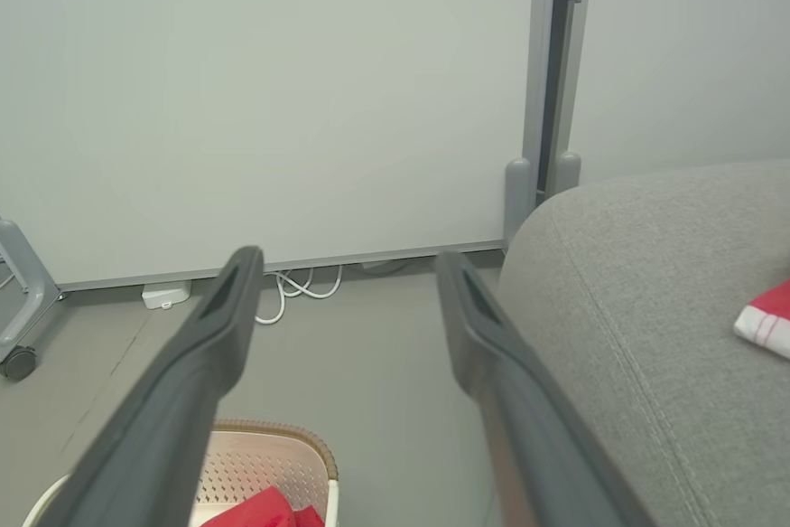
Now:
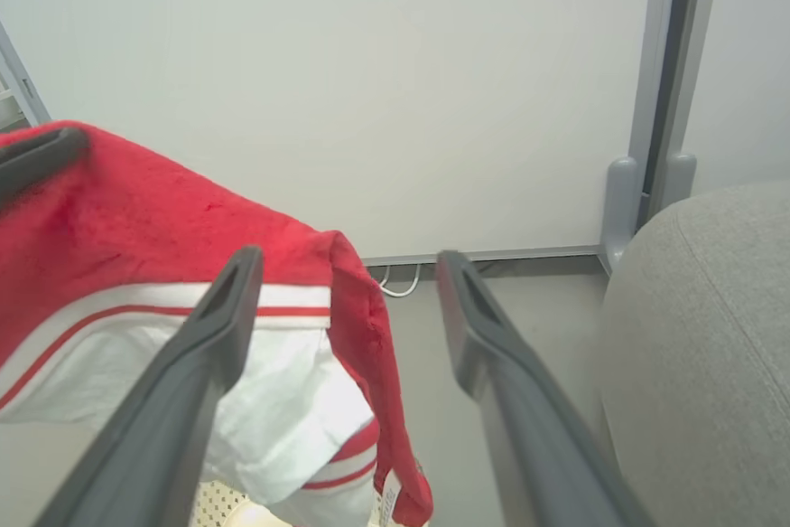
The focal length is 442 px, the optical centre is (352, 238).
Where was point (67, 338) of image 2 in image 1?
moved
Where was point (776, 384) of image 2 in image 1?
[619, 348]
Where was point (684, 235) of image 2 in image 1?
[556, 224]
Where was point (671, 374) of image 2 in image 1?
[544, 348]
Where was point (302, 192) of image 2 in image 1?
[218, 197]
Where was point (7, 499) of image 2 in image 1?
out of view
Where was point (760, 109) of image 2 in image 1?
[632, 113]
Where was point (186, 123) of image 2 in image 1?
[92, 129]
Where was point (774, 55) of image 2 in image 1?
[641, 65]
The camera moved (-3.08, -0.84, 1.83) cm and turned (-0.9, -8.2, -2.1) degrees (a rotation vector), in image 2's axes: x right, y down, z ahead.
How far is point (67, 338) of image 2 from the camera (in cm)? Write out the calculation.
Match in image 1: it moved, so can't triangulate
Depth by eye ≈ 14.4 cm
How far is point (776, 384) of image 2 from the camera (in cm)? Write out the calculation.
Match in image 1: (619, 348)
Lens distortion: too large to triangulate
Depth by eye ≈ 23.7 cm
